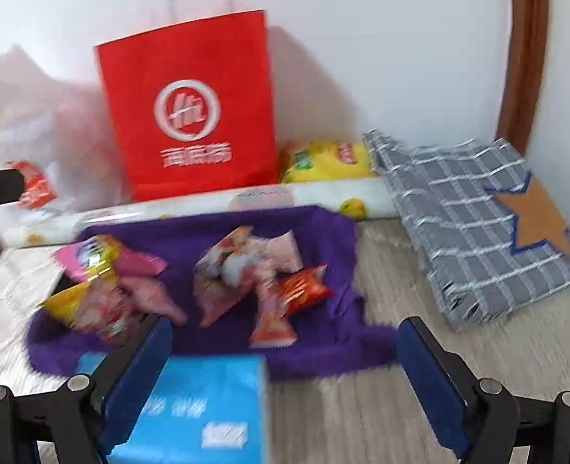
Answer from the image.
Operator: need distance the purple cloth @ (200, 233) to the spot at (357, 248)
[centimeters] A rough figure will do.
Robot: 20cm
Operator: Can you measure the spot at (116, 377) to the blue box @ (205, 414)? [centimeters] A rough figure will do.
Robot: 13cm
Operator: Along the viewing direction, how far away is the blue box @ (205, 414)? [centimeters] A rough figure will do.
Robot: 18cm
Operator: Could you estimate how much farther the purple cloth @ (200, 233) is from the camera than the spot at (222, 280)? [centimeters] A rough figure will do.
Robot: 12cm
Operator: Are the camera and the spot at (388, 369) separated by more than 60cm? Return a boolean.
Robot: False
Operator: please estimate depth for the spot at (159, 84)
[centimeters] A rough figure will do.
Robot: 35cm
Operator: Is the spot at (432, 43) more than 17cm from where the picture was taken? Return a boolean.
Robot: True
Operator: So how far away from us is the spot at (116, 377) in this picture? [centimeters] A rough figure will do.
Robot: 7cm
